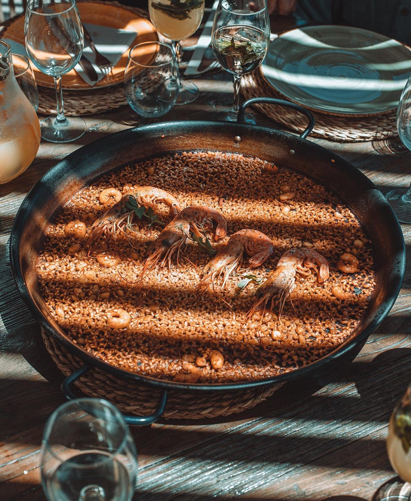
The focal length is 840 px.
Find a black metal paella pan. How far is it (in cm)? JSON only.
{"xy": [230, 143], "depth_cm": 110.8}
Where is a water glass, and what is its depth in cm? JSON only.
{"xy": [152, 78], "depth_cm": 111.9}
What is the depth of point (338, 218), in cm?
104.3
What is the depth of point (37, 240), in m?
0.993
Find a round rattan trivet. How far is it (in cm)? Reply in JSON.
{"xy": [149, 396], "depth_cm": 87.2}
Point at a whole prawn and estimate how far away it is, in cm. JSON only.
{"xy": [127, 215], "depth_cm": 101.6}
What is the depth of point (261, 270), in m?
0.982
